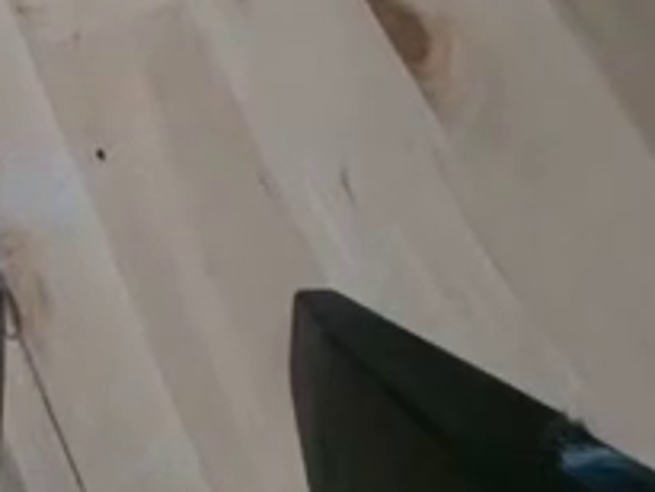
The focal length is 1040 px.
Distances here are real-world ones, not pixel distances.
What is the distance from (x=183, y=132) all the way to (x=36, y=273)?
0.051 meters

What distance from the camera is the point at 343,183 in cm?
25.8

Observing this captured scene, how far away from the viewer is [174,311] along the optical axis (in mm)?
238

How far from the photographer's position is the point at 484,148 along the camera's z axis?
0.883 feet

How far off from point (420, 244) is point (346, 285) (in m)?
0.021

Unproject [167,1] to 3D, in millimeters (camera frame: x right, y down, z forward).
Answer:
(-41, -64, 266)

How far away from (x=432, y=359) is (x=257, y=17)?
0.191 m

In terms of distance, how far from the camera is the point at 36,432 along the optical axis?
0.222 meters

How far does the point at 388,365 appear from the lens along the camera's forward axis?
91mm

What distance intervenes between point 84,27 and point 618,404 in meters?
0.151

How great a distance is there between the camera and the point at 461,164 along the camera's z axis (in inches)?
10.47

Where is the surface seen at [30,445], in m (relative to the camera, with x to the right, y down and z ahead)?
(-0.064, 0.044, 0.220)

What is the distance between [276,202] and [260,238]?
0.033 ft

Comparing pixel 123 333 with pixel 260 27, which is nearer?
pixel 123 333

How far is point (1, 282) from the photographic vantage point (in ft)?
0.757

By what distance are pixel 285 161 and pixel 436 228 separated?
0.125ft

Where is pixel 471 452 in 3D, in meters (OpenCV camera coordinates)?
(0.009, 0.014, 0.078)

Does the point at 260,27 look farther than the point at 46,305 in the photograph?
Yes

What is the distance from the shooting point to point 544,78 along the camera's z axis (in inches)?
11.02

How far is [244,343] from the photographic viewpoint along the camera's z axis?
0.239 m
